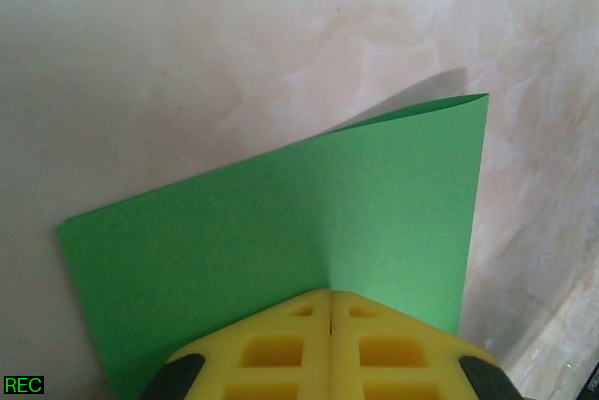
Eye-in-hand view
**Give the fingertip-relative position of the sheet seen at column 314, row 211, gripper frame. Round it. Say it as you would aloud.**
Left zero centimetres, up three centimetres, forward zero centimetres

